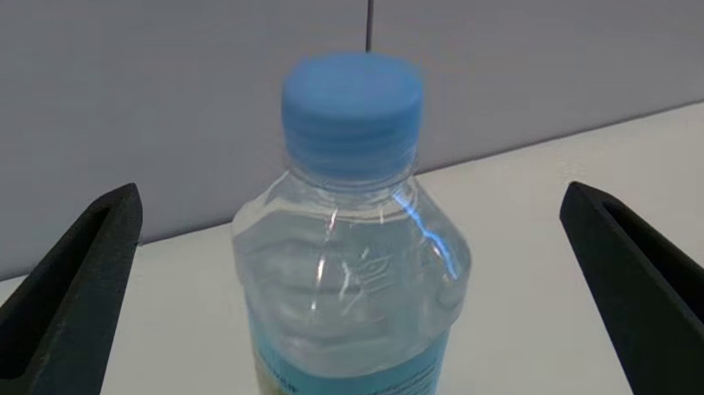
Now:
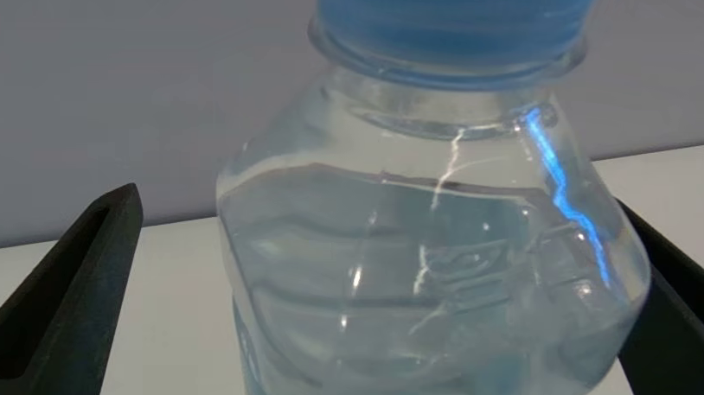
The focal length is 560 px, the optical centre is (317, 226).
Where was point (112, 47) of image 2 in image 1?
[101, 106]
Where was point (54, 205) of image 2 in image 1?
[58, 236]
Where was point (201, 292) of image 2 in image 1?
[191, 295]
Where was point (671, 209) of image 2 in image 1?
[560, 188]
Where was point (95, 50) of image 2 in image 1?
[87, 109]
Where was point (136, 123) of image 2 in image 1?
[123, 162]
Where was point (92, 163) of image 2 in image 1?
[88, 198]
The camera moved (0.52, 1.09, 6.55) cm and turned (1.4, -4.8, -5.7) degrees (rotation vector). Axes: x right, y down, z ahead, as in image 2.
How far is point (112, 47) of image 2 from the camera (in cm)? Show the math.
Match in image 1: (101, 106)
Lens distortion: small
Corrected for the turn = (101, 106) rotated by (-1.4, 4.8, 5.7) degrees = (166, 105)
Shift in y = 105 - 47 = 58 px
Pixels from centre = 105 - 226 = -121 px
Depth = (focal length × move down - pixels from centre × move ahead) / shift = (560 × 1.09 - (-121) × 6.55) / 58 = (610.4 - (-792.55)) / 58 = 1402.95 / 58 = 24.2 cm
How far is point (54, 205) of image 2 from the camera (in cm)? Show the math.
Match in image 1: (58, 236)
Lens distortion: small
Corrected for the turn = (58, 236) rotated by (-1.4, 4.8, 5.7) degrees = (112, 226)
Shift in x = 112 - 54 = 58 px
Pixels from centre = 112 - 317 = -205 px
Depth = (focal length × move right - pixels from centre × move ahead) / shift = (560 × 0.52 - (-205) × 6.55) / 58 = (291.2 - (-1342.75)) / 58 = 1633.95 / 58 = 28.2 cm
